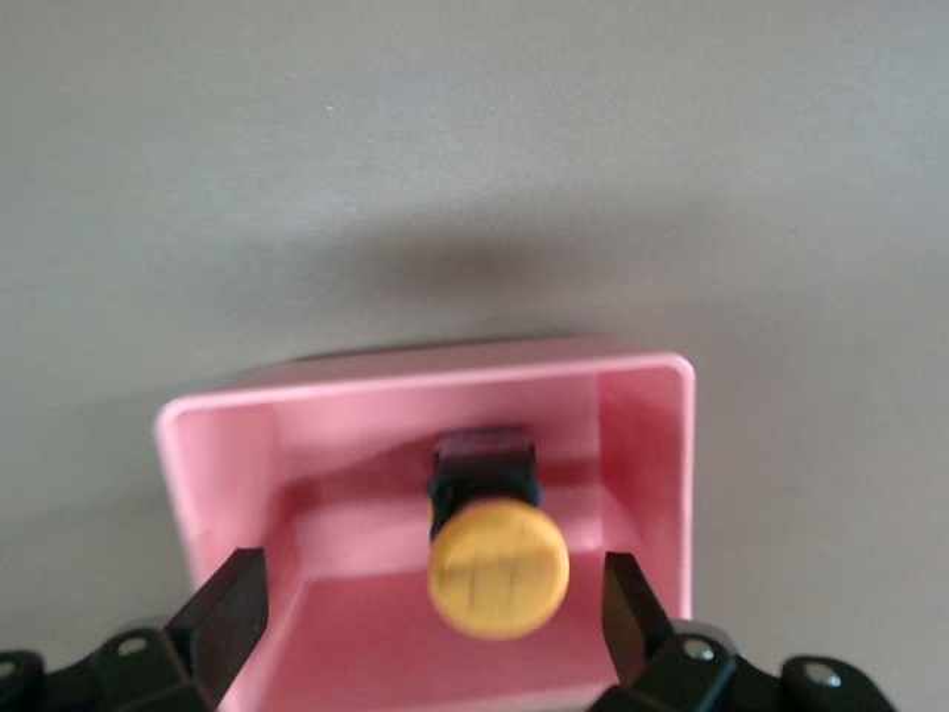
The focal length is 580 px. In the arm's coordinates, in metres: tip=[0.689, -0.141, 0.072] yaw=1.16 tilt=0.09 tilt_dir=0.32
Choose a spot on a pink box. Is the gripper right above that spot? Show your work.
Pink box: at (301, 463)
Where the gripper would land: (440, 567)
Error right in the image ~ -0.054 m
Error up in the image ~ 0.007 m
Image right, in the arm's axes = (cos(yaw), sin(yaw)) = (cos(1.16), sin(1.16)) = (0.399, 0.917)
Image up, in the arm's axes = (-sin(yaw), cos(yaw)) = (-0.917, 0.399)
Move = error right * image right + error up * image up = -0.054 * (0.399, 0.917) + 0.007 * (-0.917, 0.399) = (-0.028, -0.047) m
Goal = tip + move = (0.689, -0.141) + (-0.028, -0.047) = (0.661, -0.188) m
Length of the move = sqrt((-0.028)**2 + (-0.047)**2) = 0.055 m
Lined up (within 0.02 m)? 0.055 >= 0.02, so no
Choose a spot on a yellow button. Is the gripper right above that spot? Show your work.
Yellow button: at (498, 562)
Where the gripper would land: (440, 567)
Error right in the image ~ 0.016 m
Error up in the image ~ 0.007 m
Image right, in the arm's axes = (cos(yaw), sin(yaw)) = (cos(1.16), sin(1.16)) = (0.399, 0.917)
Image up, in the arm's axes = (-sin(yaw), cos(yaw)) = (-0.917, 0.399)
Move = error right * image right + error up * image up = 0.016 * (0.399, 0.917) + 0.007 * (-0.917, 0.399) = (0.000, 0.017) m
Goal = tip + move = (0.689, -0.141) + (0.000, 0.017) = (0.689, -0.124) m
Length of the move = sqrt(0.000**2 + 0.017**2) = 0.017 m
Lined up (within 0.02 m)? 0.017 < 0.02, so yes
